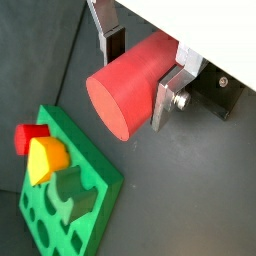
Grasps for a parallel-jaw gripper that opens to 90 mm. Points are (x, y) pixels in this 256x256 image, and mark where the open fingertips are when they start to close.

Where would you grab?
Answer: [[69, 160], [79, 223]]

